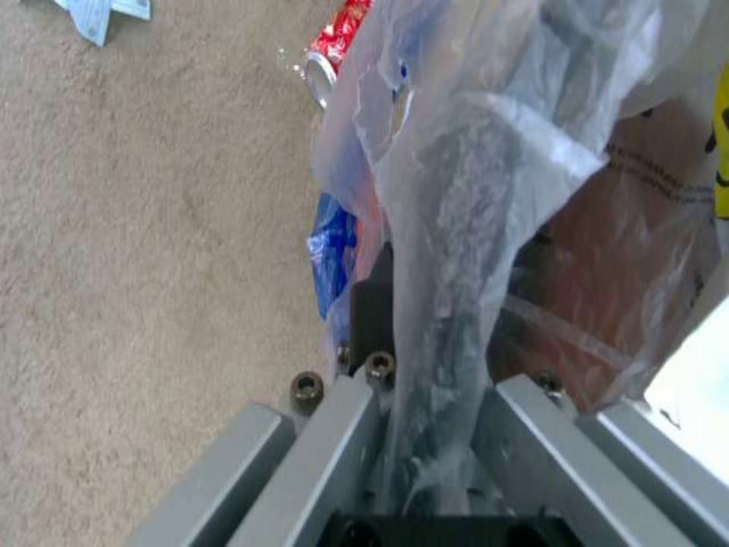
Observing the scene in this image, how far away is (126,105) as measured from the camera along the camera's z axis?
353mm

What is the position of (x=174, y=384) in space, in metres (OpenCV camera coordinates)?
(-0.189, 0.083, 0.371)

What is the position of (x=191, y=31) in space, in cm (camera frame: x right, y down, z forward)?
(-16.8, -17.9, 36.4)

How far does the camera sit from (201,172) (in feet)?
1.216

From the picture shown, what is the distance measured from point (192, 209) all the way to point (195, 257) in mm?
36

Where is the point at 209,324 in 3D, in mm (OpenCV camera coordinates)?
(-157, 39, 380)

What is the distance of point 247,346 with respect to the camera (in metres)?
0.394

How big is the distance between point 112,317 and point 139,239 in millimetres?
62

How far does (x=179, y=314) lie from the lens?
370mm

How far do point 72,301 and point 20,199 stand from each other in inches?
3.25

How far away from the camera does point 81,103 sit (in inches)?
13.65

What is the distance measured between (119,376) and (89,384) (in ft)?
0.089

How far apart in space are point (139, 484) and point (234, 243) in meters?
0.201

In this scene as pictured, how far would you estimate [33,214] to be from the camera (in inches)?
13.51

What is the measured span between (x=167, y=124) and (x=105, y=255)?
0.112 meters

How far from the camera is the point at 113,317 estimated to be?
0.357 meters

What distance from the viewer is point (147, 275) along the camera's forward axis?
1.187 feet

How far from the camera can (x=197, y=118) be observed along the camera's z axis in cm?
36.8
